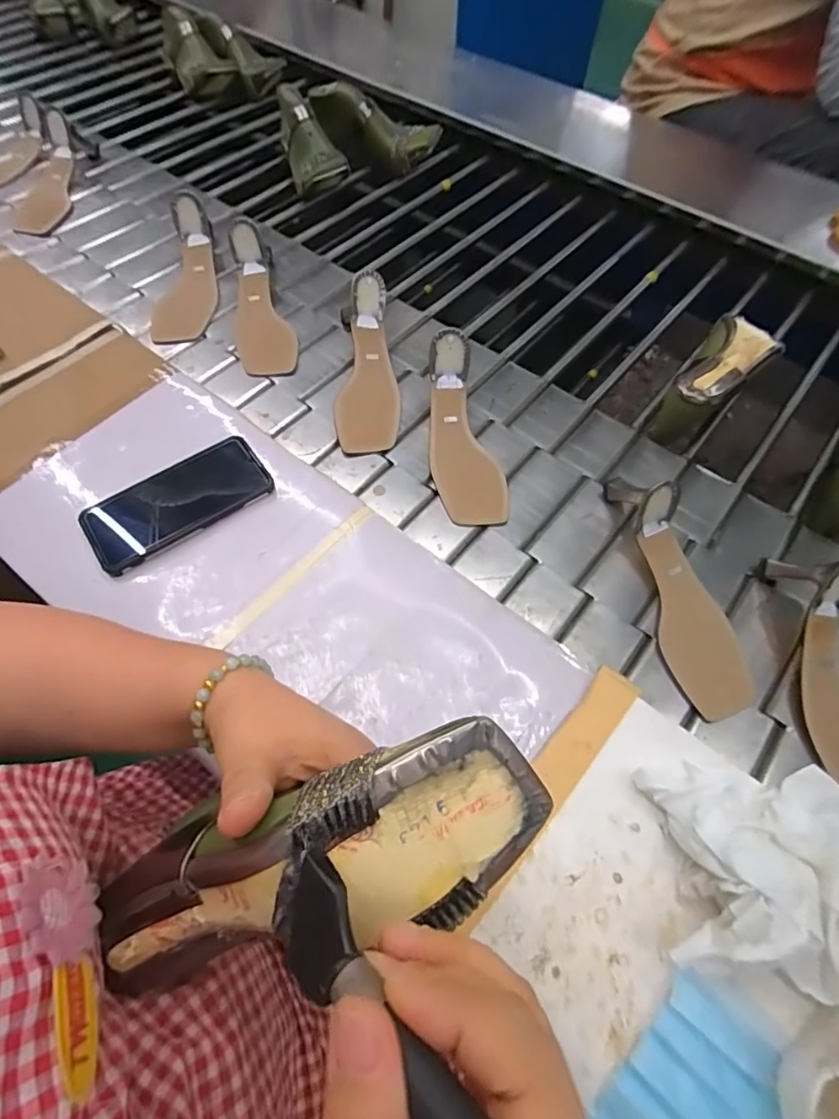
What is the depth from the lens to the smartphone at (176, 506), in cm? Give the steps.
Opposite edges: (91, 549), (257, 457)
Physical size across the view ≈ 17.7 cm
Size in the image = √((257 − 91)² + (549 − 457)²) = 190 px
Focal length ≈ 520 px
Depth = focal length × physical size / size in the image = 520 × 17.7 / 190 = 48.4 cm
